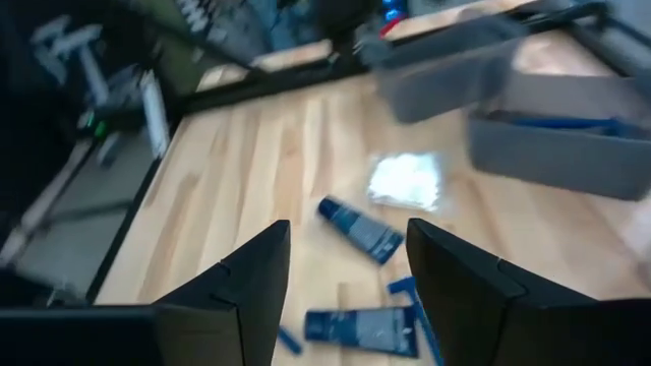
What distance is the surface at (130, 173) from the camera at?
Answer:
Somewhere near 2190 millimeters.
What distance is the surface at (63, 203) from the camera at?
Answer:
Somewhere near 2160 millimeters.
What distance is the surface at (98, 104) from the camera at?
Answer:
Somewhere near 711 millimeters.
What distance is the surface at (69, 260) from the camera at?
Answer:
Somewhere near 1766 millimeters.
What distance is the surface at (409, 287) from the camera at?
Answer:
Somewhere near 321 millimeters.
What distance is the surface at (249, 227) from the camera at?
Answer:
Somewhere near 439 millimeters.
